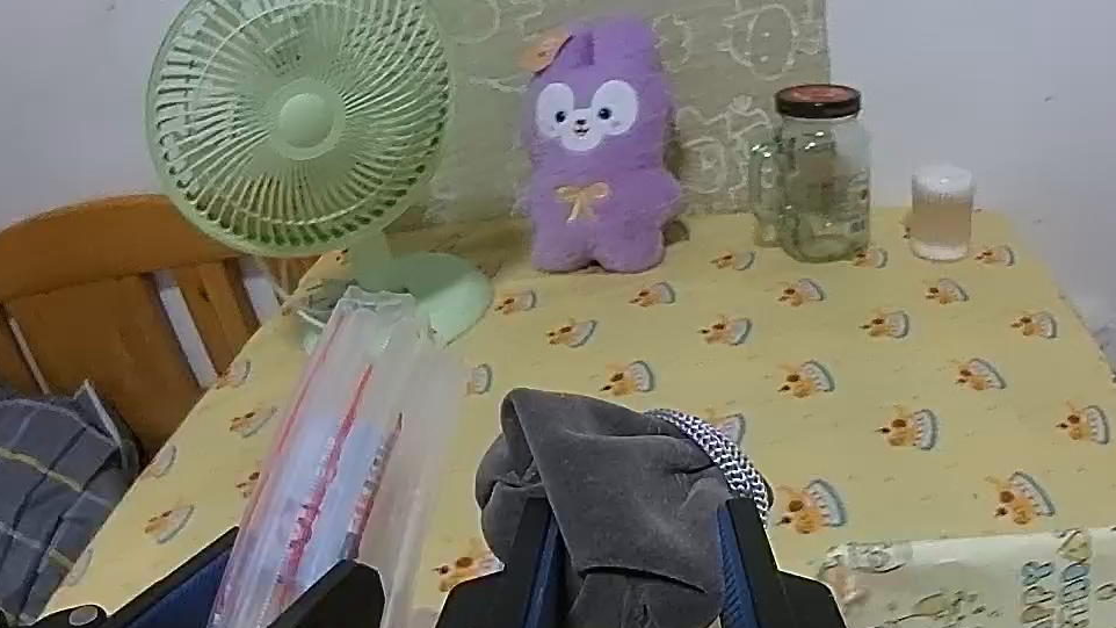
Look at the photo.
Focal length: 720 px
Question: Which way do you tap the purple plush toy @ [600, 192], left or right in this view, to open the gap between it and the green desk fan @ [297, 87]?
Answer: right

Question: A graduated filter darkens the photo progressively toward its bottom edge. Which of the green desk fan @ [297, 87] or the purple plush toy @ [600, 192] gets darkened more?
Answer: the purple plush toy

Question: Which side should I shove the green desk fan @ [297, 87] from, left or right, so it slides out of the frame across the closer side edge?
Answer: right

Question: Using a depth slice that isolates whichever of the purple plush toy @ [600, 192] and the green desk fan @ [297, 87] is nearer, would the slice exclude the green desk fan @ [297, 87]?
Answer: no

